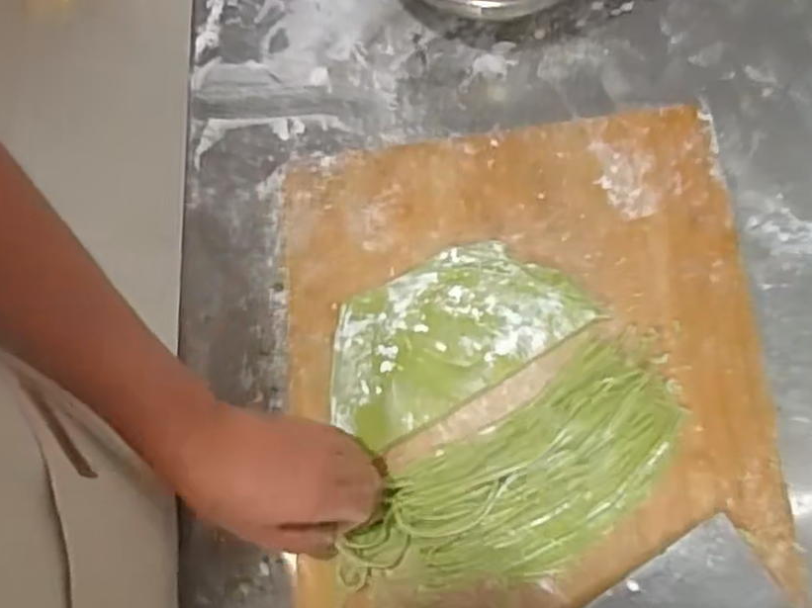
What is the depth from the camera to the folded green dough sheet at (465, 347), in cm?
61.9
